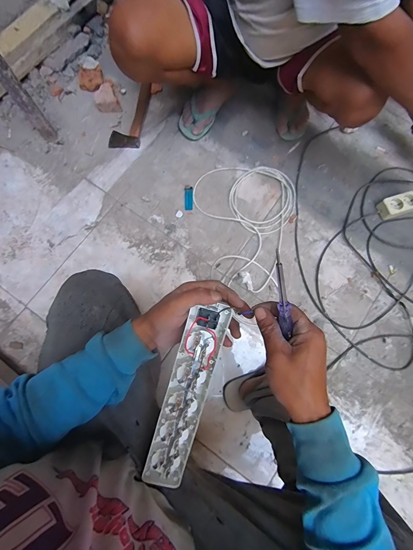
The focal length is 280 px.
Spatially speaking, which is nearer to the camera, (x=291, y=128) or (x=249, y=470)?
(x=249, y=470)

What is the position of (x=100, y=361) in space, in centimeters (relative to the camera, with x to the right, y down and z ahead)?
(-14.0, 11.5, 36.5)

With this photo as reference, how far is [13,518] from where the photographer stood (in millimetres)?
226

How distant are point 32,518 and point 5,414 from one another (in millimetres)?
149

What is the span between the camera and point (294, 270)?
809 mm

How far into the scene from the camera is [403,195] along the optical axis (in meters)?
0.83

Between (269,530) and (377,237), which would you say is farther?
(377,237)

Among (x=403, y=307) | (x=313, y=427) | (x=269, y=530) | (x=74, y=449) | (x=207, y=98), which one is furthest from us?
(x=207, y=98)

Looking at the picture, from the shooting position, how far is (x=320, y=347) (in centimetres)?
28.5

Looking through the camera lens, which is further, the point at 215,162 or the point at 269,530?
the point at 215,162

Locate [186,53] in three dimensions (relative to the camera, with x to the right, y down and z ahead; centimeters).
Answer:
(-4.3, -48.9, 60.7)

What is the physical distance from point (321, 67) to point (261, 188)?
1.068ft

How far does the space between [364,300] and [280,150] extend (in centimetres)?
53.3

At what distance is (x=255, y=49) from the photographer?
0.65 m

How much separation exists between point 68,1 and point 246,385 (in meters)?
1.31

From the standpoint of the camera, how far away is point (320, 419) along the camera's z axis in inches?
10.40

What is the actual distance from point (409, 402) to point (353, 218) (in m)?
0.53

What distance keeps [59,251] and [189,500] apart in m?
0.69

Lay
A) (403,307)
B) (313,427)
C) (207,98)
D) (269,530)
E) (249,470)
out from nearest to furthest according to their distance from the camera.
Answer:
(313,427) < (269,530) < (249,470) < (403,307) < (207,98)

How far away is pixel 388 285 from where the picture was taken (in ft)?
2.64

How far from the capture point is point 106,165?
858 mm

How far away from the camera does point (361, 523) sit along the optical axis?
0.783 ft

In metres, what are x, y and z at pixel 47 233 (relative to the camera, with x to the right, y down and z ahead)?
(-0.467, -0.122, 0.808)
